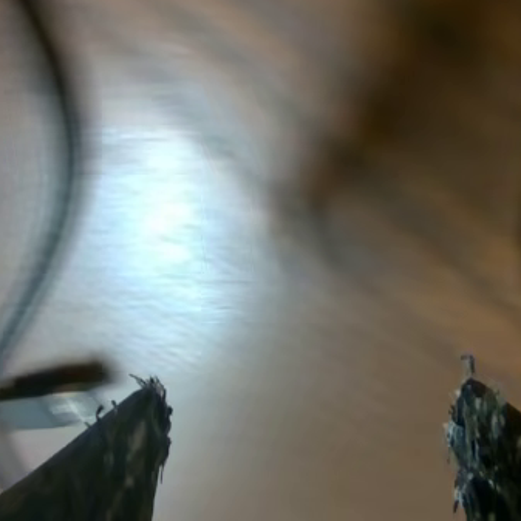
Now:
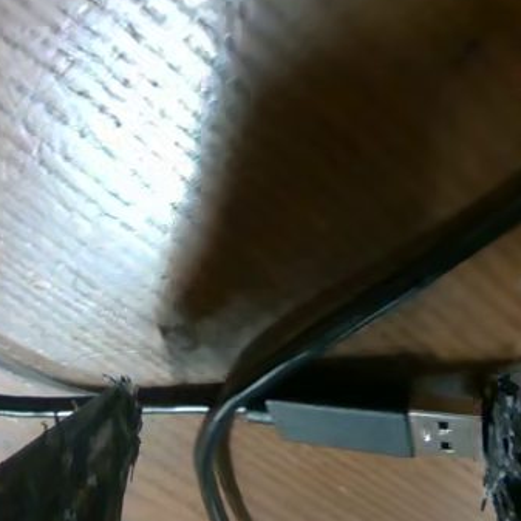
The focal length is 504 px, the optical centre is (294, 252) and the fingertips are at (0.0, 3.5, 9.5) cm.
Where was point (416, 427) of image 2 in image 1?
[48, 405]
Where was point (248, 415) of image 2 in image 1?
out of view
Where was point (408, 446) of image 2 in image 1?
[49, 418]
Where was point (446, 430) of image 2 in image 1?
[65, 404]
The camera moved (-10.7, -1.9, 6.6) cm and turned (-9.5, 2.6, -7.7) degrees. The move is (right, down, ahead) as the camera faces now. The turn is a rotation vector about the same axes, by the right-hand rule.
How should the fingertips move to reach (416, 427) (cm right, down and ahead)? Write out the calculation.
Same point in image 1: (48, 405)
Lens distortion: small
Corrected for the turn = (48, 405) rotated by (9.5, -2.6, 7.7) degrees = (14, 285)
Shift in x = 14 - 416 = -402 px
Pixels from centre = 14 - 294 = -280 px
Depth = (focal length * move right - pixels from centre * move ahead) / shift = (504 * (-10.7) - (-280) * 6.6) / (-402) = (-5392.8 - (-1848)) / (-402) = -3544.8 / (-402) = 8.8 cm
Right of the camera = (x - centre x) * depth / focal length = (416 - 294) * 8.8 / 504 = 2.1 cm
Down from the camera = (y - centre y) * depth / focal length = (427 - 252) * 8.8 / 504 = 3.1 cm
Offset = (right, down, depth) - fingertips = (2.1, 3.1, 8.8) - (0.0, 3.5, 9.5) = (2.1, -0.4, -0.7) cm
Would the fingertips close on that exact spot? maybe
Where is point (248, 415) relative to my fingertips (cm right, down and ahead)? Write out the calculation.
Same point in image 1: out of view, so can't triangulate
Depth by eye: about 10.5 cm
Right of the camera = (x - centre x) * depth / focal length = (248 - 294) * 10.5 / 504 = -1.0 cm
Down from the camera = (y - centre y) * depth / focal length = (415 - 252) * 10.5 / 504 = 3.4 cm
Offset = (right, down, depth) - fingertips = (-1.0, 3.4, 10.5) - (0.0, 3.5, 9.5) = (-1.0, -0.1, 1.0) cm
Would the fingertips close on that exact spot? maybe
